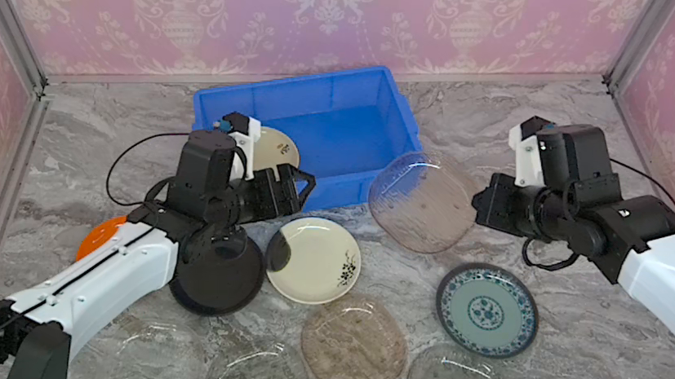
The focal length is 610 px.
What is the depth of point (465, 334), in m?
0.895
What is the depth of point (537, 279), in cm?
95.9
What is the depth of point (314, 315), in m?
0.911
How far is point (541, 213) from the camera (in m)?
0.673
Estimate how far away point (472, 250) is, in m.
0.990
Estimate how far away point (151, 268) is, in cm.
60.1
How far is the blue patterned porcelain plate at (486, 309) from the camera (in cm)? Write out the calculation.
Actual size ~ 15.1 cm
Edge pixels: (436, 309), (537, 309)
Size in the image = 537 - 436 = 101 px
Distance from the camera = focal length * actual size / size in the image = 610 * 15.1 / 101 = 91.2 cm
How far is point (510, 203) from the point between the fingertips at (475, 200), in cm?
10.8
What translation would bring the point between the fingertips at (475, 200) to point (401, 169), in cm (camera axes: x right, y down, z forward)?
-9.5, -4.0, 3.9
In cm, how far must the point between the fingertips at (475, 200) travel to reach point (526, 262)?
13.7
